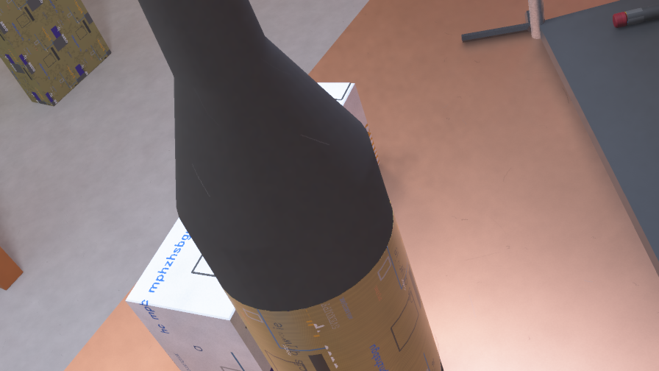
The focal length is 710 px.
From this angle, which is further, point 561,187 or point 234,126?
point 561,187

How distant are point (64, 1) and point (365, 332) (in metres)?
2.556

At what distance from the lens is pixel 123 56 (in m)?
2.713

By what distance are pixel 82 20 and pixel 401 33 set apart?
2.247 meters

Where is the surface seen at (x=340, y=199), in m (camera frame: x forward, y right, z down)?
(0.239, 0.004, 0.005)

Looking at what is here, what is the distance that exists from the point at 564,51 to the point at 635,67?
2.16 inches

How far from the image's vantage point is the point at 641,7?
536 mm

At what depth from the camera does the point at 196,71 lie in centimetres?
21.5

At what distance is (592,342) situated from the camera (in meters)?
0.383

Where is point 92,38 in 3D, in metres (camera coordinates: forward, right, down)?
(2.666, -0.885, -0.548)

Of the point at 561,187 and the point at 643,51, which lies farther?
the point at 643,51

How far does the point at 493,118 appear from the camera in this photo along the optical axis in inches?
20.83

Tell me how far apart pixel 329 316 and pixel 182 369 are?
0.690ft

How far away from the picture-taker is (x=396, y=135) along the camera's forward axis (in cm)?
54.7

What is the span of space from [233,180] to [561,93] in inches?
14.46

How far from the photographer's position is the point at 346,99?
47.0 cm

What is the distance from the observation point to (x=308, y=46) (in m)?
2.394

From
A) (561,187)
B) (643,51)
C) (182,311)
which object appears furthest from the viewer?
(643,51)

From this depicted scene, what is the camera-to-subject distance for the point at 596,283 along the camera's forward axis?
407 millimetres

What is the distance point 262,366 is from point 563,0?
0.410 meters

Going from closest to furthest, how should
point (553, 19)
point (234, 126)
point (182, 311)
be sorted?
point (234, 126)
point (182, 311)
point (553, 19)

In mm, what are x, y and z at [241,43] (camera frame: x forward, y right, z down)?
(214, -26, -43)
